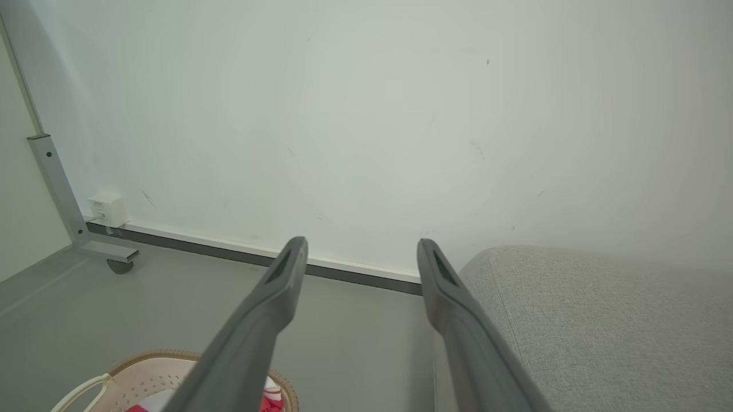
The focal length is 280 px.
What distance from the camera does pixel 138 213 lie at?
88.1cm

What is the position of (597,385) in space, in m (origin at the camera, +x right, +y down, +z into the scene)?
(0.203, 0.136, 0.228)

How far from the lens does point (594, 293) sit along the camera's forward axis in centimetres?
31.9

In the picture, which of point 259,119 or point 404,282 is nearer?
point 259,119

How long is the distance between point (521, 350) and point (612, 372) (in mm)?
76

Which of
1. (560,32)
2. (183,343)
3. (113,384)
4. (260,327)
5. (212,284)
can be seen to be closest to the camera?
(260,327)

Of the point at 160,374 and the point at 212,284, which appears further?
the point at 212,284

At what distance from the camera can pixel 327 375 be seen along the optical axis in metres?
0.588

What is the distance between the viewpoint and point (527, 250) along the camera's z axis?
425mm

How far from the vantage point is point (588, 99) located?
1.706ft

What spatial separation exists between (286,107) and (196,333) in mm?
573

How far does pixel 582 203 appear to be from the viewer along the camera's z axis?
0.615 metres

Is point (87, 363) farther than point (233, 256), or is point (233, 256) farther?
point (233, 256)

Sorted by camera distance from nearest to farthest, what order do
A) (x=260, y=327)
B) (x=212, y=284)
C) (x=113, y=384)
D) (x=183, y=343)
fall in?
(x=260, y=327), (x=113, y=384), (x=183, y=343), (x=212, y=284)

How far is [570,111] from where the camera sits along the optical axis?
0.537 meters

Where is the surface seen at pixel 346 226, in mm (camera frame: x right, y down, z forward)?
(-48, -6, 761)

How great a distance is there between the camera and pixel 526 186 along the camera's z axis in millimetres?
621

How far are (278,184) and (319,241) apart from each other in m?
0.192

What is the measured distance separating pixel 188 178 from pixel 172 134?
4.86 inches

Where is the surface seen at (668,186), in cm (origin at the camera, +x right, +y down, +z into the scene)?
(65.8, -9.1, 55.9)

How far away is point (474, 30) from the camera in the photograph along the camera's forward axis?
0.507 metres

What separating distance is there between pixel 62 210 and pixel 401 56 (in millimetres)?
952

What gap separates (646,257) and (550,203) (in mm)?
290
